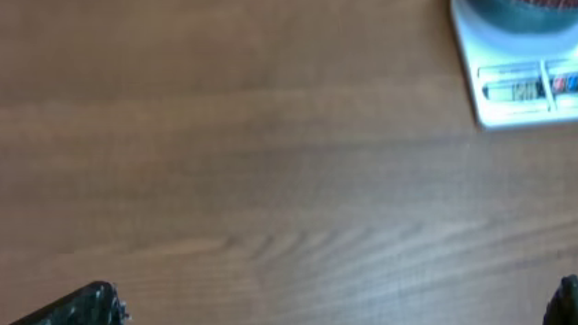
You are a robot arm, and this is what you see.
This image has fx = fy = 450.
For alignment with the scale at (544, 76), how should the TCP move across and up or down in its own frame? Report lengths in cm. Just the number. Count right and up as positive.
(21.5, -6.3)
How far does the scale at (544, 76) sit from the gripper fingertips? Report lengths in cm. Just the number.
44.5
